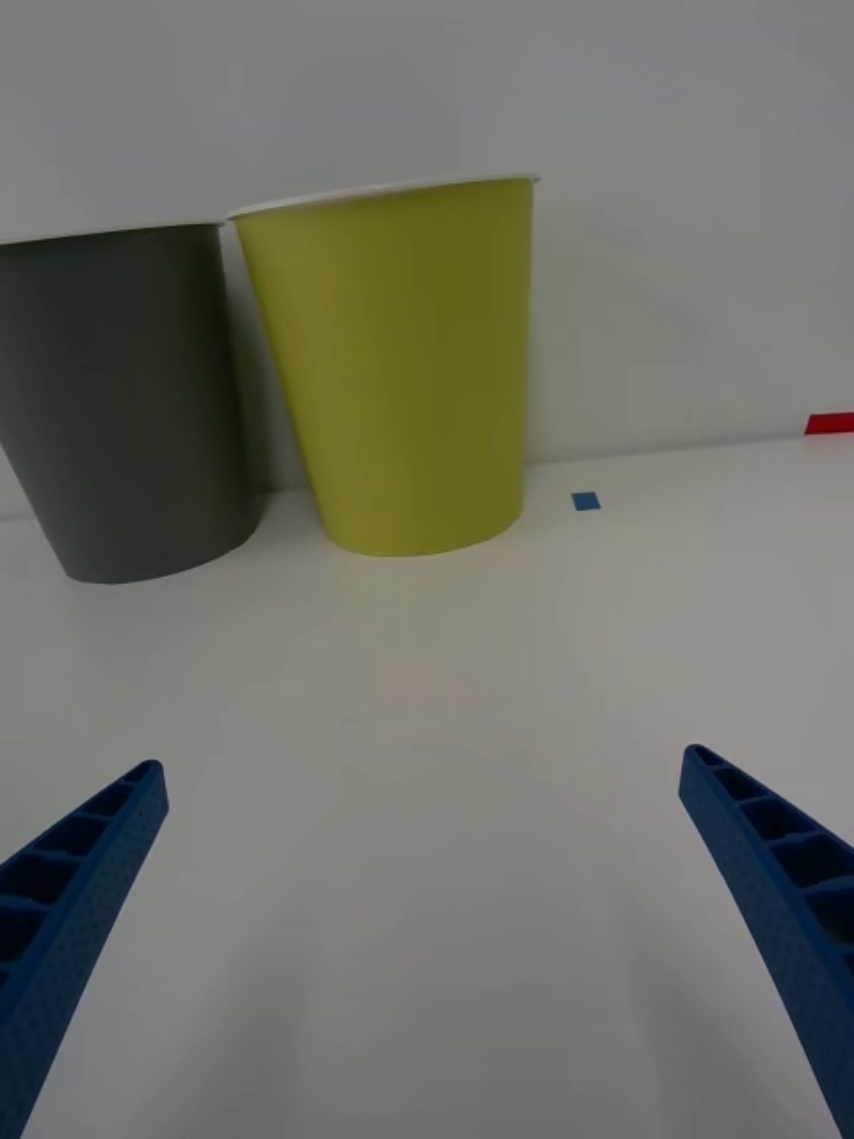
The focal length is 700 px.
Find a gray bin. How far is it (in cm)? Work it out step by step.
Pixel: (120, 404)
Opposite edges: (96, 234), (141, 578)
Apparent size = √((141 − 96)² + (578 − 234)²) = 347 px
Physical size ≈ 22.7 cm
Distance from the camera = focal length × physical size / apparent size = 700 × 22.7 / 347 = 45.8 cm
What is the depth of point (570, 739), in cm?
30.3
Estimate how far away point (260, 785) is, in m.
0.30
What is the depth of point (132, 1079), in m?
0.20
